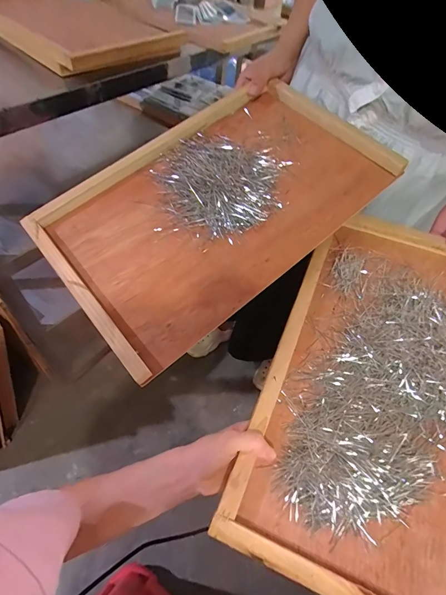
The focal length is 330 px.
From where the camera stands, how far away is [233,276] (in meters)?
0.441

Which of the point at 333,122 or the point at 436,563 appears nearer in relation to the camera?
the point at 436,563

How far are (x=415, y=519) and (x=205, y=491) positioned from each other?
21.5 centimetres

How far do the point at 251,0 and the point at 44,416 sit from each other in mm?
2204

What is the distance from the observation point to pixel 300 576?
300mm

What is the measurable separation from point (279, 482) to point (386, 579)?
0.125 m

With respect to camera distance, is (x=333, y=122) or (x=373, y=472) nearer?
(x=373, y=472)

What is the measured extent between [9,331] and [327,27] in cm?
107.4

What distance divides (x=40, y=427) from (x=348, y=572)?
1.168 m

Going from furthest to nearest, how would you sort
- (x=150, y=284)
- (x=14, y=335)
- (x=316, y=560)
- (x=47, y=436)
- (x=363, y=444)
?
(x=47, y=436)
(x=14, y=335)
(x=150, y=284)
(x=363, y=444)
(x=316, y=560)

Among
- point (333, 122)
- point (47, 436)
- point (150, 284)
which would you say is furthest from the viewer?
point (47, 436)

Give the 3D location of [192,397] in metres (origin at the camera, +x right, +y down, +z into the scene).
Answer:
(-0.111, 0.366, 1.218)

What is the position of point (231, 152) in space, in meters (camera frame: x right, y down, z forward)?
(0.013, -0.223, 0.511)

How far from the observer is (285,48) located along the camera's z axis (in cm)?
57.1

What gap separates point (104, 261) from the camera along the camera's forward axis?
457 mm

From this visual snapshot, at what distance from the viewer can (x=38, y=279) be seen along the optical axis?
3.212 ft

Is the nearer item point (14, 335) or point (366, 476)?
point (366, 476)

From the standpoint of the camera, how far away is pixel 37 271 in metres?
0.982

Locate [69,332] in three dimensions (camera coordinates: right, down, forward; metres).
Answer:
(-0.520, 0.120, 1.127)

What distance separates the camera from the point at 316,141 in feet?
1.773

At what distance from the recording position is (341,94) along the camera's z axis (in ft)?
1.711

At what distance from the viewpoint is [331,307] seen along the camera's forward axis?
46.6 centimetres

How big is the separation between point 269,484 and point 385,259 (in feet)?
1.190
